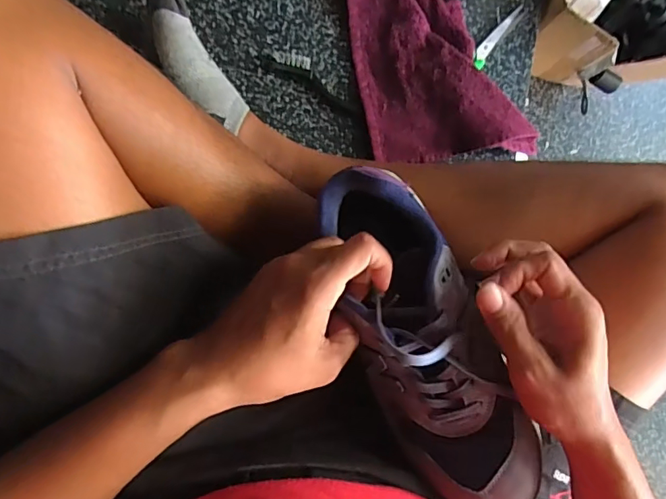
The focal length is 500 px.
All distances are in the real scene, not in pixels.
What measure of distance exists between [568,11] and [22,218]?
1.914ft

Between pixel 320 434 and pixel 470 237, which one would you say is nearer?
pixel 320 434

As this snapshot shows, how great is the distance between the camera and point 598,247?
403mm

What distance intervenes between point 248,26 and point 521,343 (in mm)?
435

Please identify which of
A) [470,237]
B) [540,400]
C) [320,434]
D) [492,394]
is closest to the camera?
[540,400]

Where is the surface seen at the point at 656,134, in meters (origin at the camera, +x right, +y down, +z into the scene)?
(0.531, -0.188, 0.783)

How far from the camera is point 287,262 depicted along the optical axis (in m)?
0.326

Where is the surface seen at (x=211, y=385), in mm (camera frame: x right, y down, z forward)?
(-72, 83, 302)

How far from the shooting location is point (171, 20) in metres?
0.463

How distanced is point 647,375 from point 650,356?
0.64 inches

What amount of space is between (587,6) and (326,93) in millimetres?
321

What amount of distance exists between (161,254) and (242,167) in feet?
0.319

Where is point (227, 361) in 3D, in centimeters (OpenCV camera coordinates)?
(-6.3, 6.9, 30.6)

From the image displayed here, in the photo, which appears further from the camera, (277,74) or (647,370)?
(277,74)

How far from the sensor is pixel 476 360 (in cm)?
34.5

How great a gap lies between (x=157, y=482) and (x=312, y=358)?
13.7 centimetres

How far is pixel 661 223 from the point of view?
1.255 feet

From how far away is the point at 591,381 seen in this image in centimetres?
29.8

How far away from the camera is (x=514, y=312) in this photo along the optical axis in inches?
12.03

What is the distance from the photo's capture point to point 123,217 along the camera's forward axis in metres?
0.335

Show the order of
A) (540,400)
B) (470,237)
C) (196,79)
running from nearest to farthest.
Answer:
(540,400)
(470,237)
(196,79)

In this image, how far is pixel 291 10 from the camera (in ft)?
1.826

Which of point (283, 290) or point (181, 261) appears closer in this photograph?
point (283, 290)
